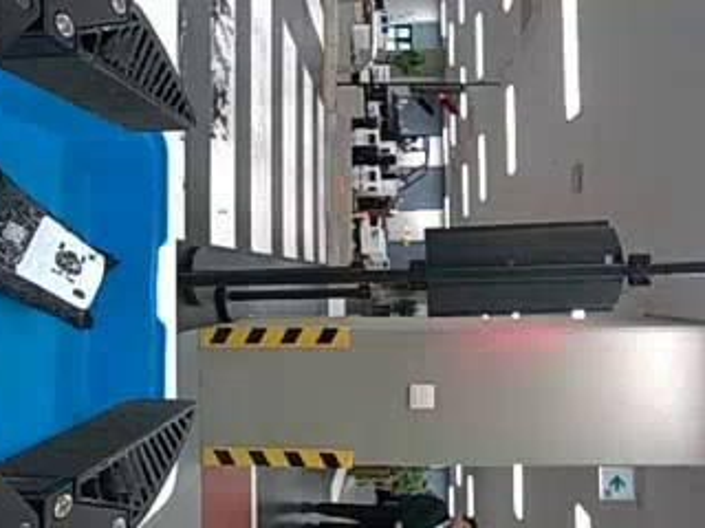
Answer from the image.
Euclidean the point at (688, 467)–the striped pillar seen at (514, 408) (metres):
1.22
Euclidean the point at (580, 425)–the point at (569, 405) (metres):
0.11
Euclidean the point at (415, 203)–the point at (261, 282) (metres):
7.13
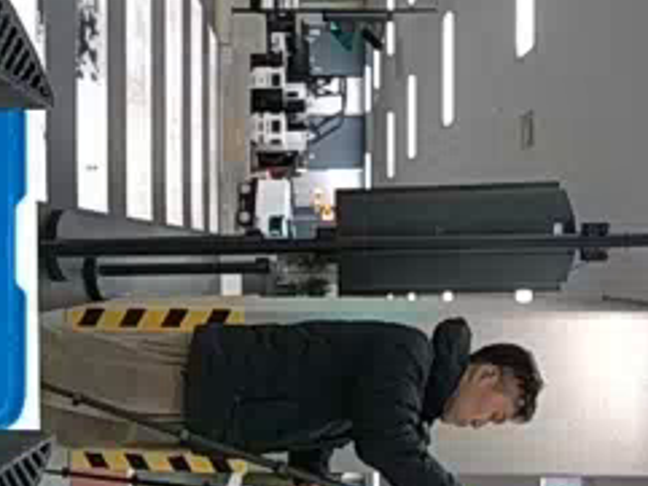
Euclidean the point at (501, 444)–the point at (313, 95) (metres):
7.00
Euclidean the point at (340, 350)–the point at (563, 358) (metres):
1.32
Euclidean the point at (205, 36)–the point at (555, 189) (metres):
4.77
